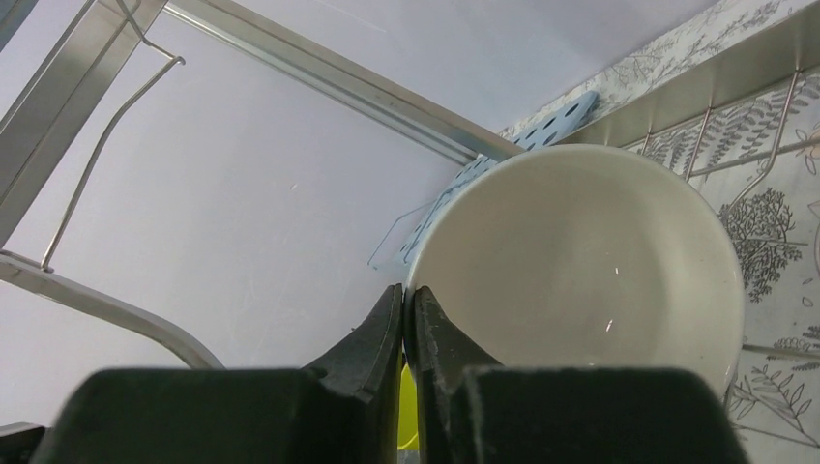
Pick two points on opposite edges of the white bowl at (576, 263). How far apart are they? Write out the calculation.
Actual size ≈ 11.1 cm
Edge pixels: (427, 238), (741, 281)
Size in pixels = √((741 - 427)² + (281 - 238)²) = 317 px
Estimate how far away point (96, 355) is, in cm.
66.7
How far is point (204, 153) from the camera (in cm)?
71.5
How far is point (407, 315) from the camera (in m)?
0.12
